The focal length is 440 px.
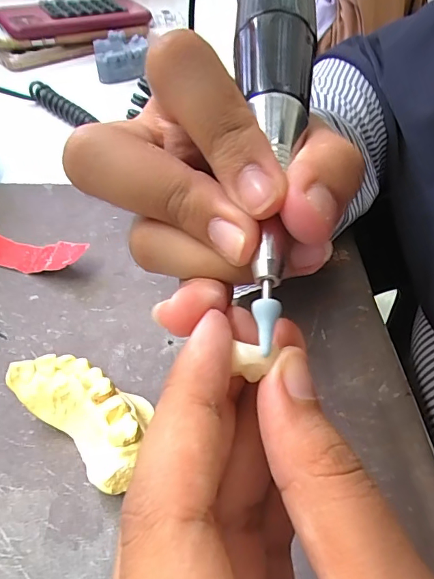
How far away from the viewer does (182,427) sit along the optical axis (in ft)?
0.254

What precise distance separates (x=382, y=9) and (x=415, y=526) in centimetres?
82.5

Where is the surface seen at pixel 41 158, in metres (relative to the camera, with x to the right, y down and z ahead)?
(-0.172, -0.128, 0.432)

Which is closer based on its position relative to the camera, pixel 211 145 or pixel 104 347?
pixel 211 145

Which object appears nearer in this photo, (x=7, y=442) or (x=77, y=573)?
(x=77, y=573)

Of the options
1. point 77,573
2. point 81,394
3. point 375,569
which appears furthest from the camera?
point 81,394

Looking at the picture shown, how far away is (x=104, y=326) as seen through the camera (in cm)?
22.6

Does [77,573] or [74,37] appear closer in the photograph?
[77,573]

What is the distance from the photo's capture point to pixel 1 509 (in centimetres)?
16.5

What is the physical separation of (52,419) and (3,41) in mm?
401

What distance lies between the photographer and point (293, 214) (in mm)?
97

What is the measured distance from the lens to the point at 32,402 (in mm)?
181

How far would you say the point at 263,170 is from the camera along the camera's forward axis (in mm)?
99

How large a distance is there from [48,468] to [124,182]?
5.03 inches

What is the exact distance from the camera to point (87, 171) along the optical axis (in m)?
0.108

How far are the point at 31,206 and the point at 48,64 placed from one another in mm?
232

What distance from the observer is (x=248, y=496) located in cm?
9.6

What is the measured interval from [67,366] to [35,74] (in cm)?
37.6

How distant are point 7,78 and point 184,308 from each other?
1.495 ft

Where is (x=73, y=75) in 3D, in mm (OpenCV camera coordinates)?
(-149, -222, 458)

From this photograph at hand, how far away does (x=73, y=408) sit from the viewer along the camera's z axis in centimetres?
18.1

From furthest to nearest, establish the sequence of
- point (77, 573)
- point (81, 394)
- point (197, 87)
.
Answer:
1. point (81, 394)
2. point (77, 573)
3. point (197, 87)

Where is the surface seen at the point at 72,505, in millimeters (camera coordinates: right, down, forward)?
(-55, 82, 167)
